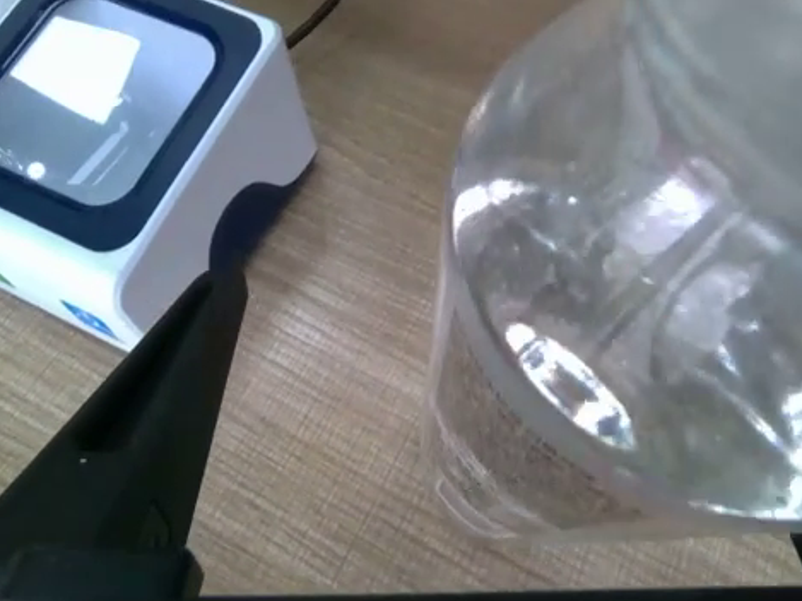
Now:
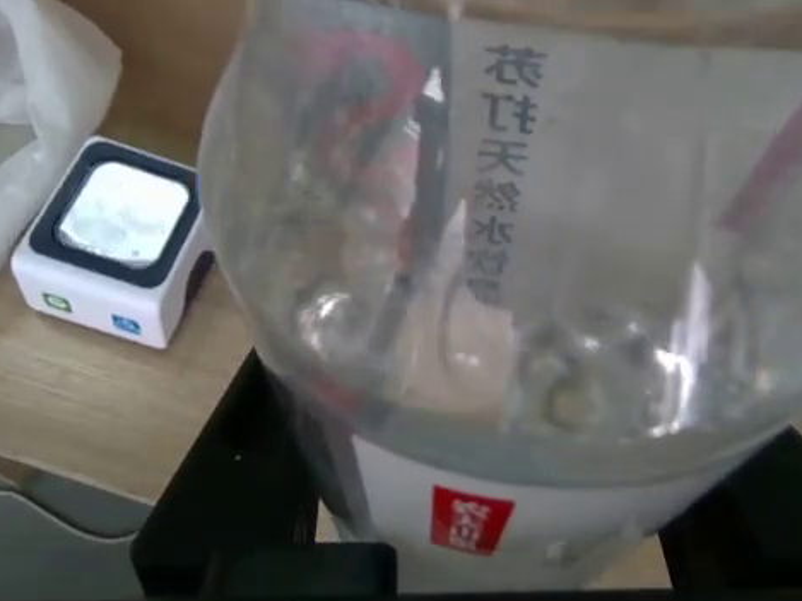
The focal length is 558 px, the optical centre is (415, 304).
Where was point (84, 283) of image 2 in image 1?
out of view
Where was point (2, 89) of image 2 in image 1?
out of view
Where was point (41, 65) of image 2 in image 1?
out of view
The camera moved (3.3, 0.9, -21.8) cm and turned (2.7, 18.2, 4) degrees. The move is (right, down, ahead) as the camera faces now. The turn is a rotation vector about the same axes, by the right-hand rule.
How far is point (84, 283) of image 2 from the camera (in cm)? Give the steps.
Same point in image 1: out of view, so can't triangulate
Depth ≈ 33.1 cm
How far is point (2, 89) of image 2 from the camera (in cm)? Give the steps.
Same point in image 1: out of view, so can't triangulate
Depth ≈ 40.3 cm
